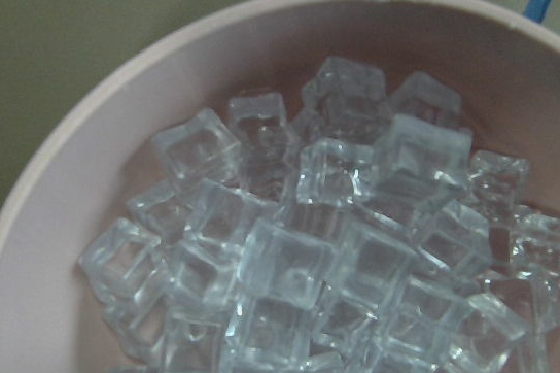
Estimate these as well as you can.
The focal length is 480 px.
The ice near <284, 264>: how wide?
(a) 1.2 centimetres (b) 2.7 centimetres
(b)
